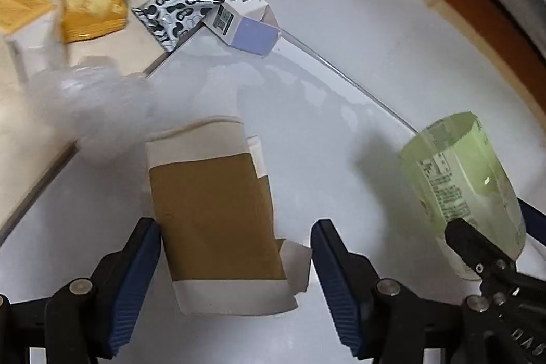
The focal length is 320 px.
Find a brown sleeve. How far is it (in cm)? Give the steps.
Position in the image: (217, 223)
Edges: (163, 240), (273, 208)
Size in pixels = sqrt((273 - 163)^2 + (240 - 208)^2) = 115 px
Actual size ≈ 4.3 cm
Depth = focal length * actual size / size in pixels = 320 * 4.3 / 115 = 12.0 cm
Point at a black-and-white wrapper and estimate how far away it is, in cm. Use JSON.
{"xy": [178, 12], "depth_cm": 22.8}
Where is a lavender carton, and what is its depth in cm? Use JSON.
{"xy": [240, 20], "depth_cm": 23.1}
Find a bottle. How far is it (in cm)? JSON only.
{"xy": [461, 186], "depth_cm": 16.6}
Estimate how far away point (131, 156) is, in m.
0.186
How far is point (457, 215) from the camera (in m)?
0.171
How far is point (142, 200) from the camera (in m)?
0.176
